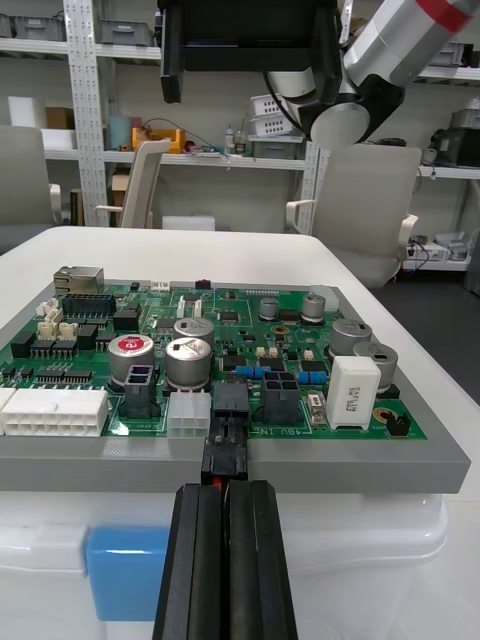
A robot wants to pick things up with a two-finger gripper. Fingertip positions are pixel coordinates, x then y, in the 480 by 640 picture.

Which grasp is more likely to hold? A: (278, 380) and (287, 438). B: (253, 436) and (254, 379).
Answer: A

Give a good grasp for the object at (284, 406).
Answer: [[249, 368], [308, 459]]

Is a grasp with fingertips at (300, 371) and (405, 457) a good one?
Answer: Yes

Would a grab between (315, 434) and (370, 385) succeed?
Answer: Yes

